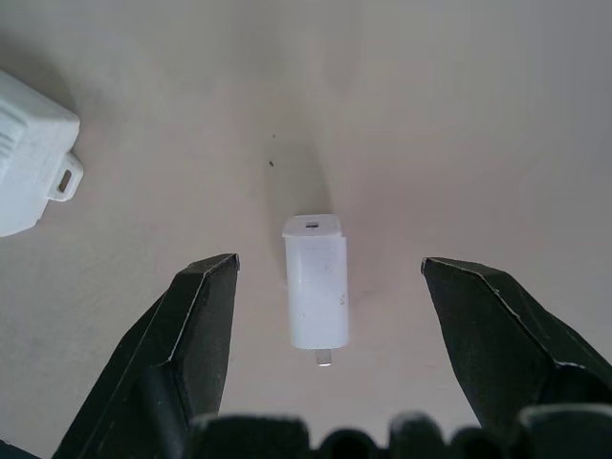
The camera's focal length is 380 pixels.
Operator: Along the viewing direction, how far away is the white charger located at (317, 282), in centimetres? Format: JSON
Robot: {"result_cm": 14.3}
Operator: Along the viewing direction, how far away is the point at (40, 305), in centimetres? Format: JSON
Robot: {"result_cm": 18.5}
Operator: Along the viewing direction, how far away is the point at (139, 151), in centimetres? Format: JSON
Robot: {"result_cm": 16.0}
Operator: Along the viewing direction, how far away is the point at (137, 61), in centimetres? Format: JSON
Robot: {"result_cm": 14.9}
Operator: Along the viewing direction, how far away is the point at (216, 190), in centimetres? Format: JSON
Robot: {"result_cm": 16.5}
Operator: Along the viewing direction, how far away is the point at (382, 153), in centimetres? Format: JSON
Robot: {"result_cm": 15.7}
